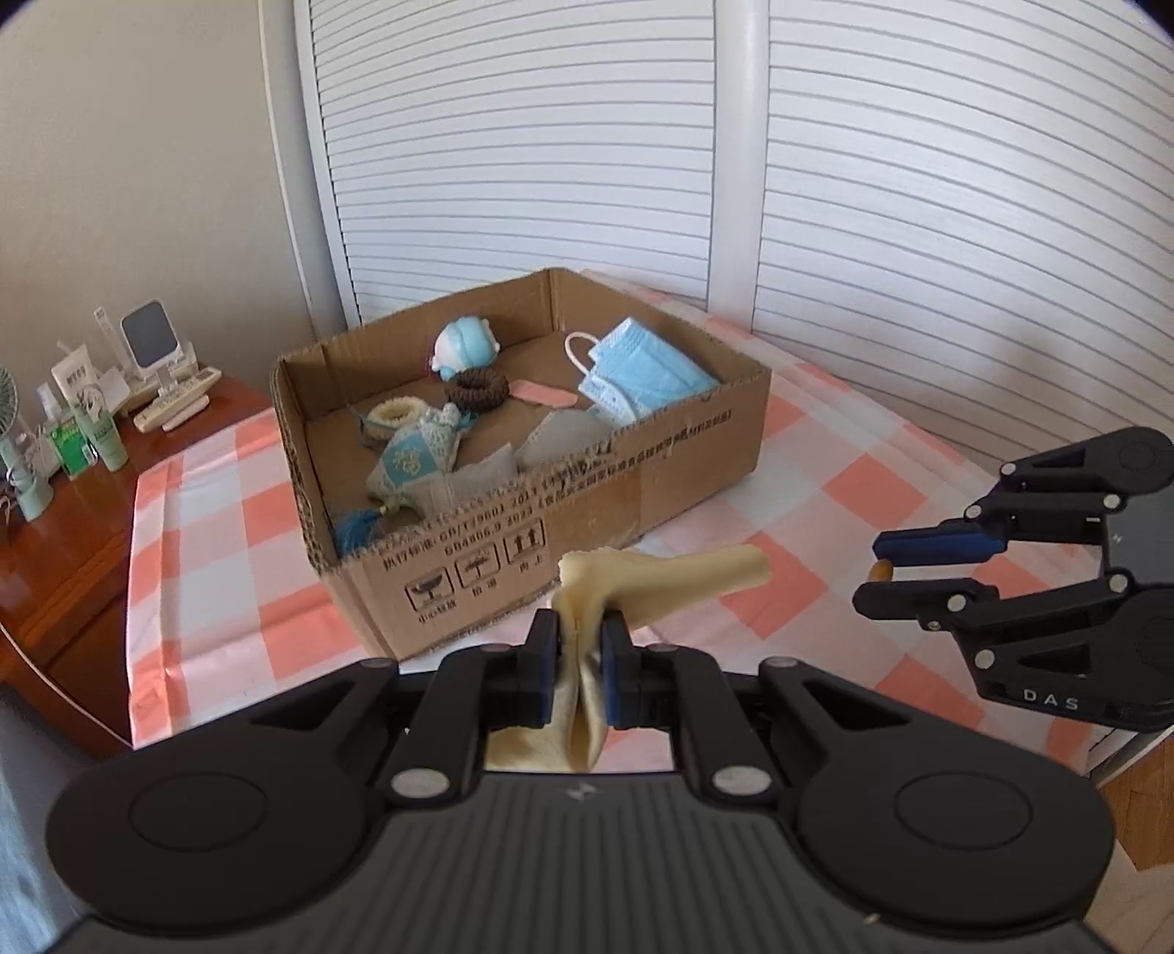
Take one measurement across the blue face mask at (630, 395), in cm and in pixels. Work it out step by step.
Physical span: about 5.7 cm
Edge pixels: (608, 423), (672, 346)
Span in pixels = sqrt((672 - 608)^2 + (423 - 346)^2) = 100 px
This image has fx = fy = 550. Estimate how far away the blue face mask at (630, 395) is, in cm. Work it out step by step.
Distance from the camera = focal length * physical span / span in pixels = 550 * 5.7 / 100 = 31.4 cm
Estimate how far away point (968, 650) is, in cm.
14.2
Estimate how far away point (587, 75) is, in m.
0.474
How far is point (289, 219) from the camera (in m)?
0.806
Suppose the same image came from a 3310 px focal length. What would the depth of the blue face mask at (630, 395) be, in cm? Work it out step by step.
Distance from the camera = focal length * physical span / span in pixels = 3310 * 5.7 / 100 = 188.7 cm
